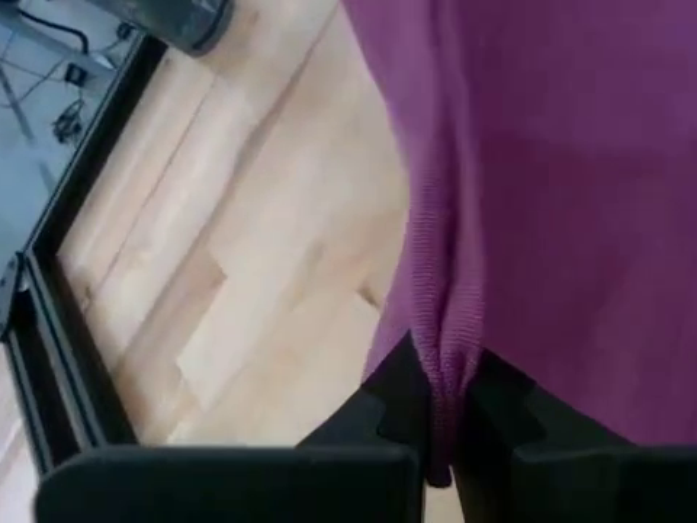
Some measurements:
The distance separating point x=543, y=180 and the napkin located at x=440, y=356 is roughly 4.0 in.
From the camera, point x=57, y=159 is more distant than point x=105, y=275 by 94.8 in.
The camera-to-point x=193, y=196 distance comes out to 13.3 in.
